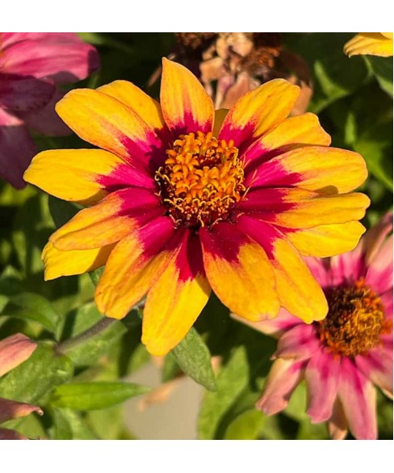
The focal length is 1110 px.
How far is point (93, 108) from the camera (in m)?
0.199
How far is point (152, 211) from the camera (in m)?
0.200
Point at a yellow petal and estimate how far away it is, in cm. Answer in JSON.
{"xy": [134, 269], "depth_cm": 19.1}
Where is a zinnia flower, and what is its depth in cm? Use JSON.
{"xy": [199, 202], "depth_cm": 20.0}
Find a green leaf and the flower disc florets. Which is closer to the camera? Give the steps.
Green leaf: at (94, 395), depth ≈ 24.0 cm
Flower disc florets: at (200, 179), depth ≈ 20.0 cm
Compare the depths: 20.0 < 24.0
Answer: flower disc florets
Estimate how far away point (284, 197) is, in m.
0.199
